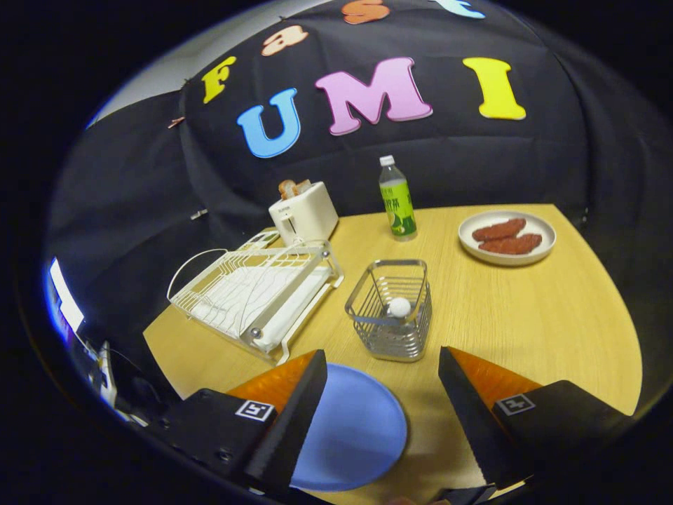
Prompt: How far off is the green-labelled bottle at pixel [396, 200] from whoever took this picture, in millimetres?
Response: 441

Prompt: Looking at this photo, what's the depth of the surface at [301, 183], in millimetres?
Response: 604

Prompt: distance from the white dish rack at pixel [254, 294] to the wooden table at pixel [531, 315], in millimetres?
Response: 499

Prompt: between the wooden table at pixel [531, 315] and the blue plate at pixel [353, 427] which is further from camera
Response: wooden table

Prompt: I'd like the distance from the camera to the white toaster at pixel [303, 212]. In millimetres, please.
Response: 535

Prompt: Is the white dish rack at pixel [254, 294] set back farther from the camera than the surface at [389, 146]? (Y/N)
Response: N.

